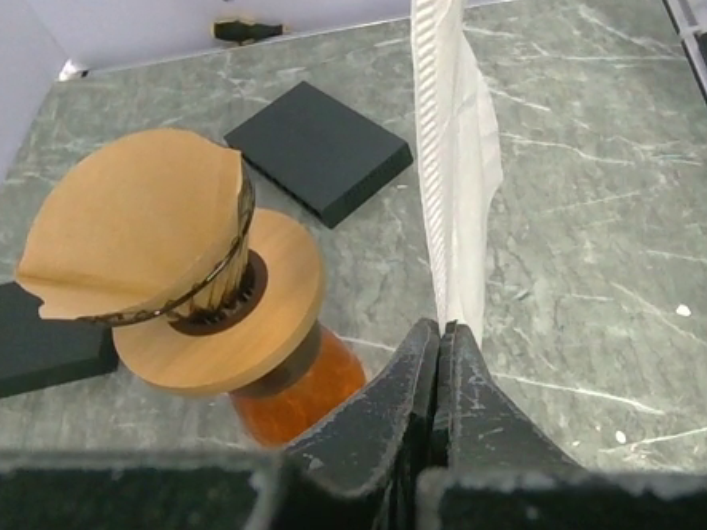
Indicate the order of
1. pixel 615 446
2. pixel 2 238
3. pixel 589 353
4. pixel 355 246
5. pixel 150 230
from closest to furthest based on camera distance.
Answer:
pixel 150 230, pixel 615 446, pixel 589 353, pixel 355 246, pixel 2 238

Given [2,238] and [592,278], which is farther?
[2,238]

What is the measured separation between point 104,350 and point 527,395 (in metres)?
0.327

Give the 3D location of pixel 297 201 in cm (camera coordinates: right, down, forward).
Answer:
(-4.8, -5.7, 63.5)

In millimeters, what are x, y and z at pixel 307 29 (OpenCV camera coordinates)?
(-54, -289, 862)

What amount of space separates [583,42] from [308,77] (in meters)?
0.291

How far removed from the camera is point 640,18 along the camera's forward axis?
667mm

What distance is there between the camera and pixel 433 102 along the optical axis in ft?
0.368

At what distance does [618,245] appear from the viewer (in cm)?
51.0

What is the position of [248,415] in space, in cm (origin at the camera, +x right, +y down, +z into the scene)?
(-6.6, 9.7, 46.4)

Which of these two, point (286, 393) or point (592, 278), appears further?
point (592, 278)

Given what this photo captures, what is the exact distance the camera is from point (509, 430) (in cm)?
8.5

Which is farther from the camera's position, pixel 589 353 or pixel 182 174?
pixel 589 353

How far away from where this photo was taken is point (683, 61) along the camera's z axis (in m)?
0.611

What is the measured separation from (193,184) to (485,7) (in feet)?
1.738

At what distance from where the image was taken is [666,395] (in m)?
0.429

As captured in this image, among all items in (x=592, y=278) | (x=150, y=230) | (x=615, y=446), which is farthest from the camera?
(x=592, y=278)

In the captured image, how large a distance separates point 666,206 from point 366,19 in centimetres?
47.3

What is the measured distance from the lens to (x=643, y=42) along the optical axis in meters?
0.643

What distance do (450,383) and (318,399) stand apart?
0.358m

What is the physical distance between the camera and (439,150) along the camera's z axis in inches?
4.65

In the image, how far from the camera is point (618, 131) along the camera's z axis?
58.0cm

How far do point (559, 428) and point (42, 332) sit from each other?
16.13 inches
